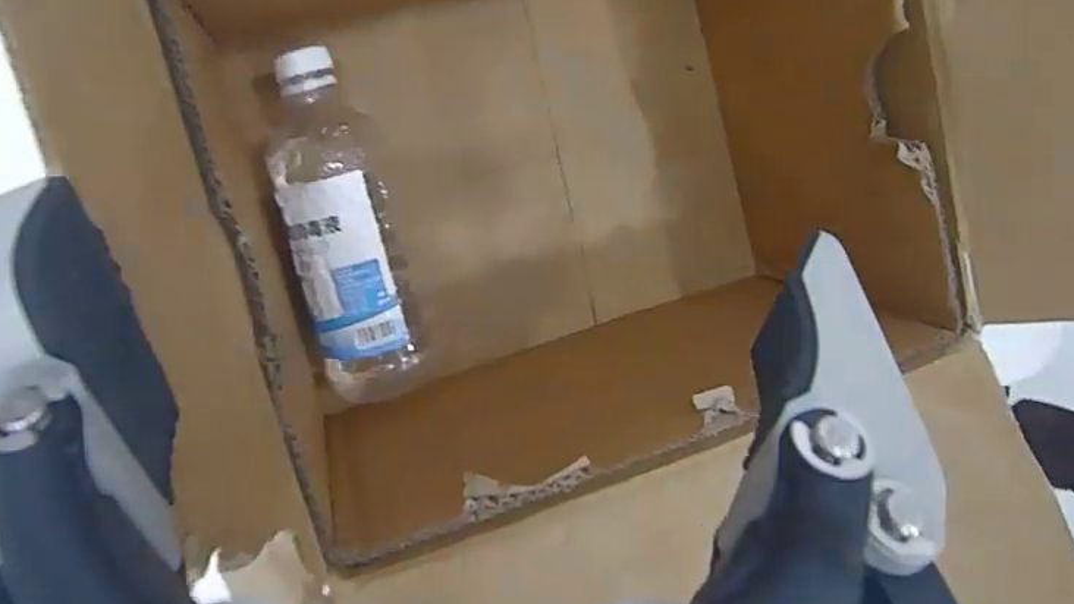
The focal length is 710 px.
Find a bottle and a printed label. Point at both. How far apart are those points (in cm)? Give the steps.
Bottle: at (322, 157), depth ≈ 34.9 cm
Printed label: at (341, 260), depth ≈ 34.7 cm
Difference across the image ≈ 5.2 cm
Depth difference = 34.9 - 34.7 = 0.2 cm
Straight-line distance = sqrt(difference across the image^2 + depth difference^2) = sqrt(5.2^2 + 0.2^2) = 5.2 cm
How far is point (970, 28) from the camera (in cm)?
28.5
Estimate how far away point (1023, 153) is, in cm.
27.9
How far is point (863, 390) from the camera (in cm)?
9.1
